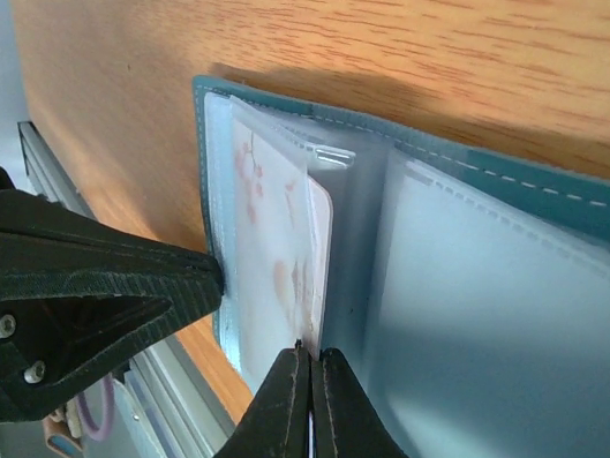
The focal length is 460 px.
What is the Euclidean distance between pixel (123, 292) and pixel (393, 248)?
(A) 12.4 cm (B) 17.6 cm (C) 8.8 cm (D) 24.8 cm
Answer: C
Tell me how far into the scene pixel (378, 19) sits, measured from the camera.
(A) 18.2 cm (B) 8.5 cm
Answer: B
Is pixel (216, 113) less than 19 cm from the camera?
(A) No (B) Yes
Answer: B
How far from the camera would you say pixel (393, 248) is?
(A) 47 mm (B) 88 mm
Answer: B
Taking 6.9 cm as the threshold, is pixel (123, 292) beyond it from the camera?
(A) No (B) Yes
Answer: B
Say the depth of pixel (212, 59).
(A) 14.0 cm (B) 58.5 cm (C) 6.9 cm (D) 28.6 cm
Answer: A
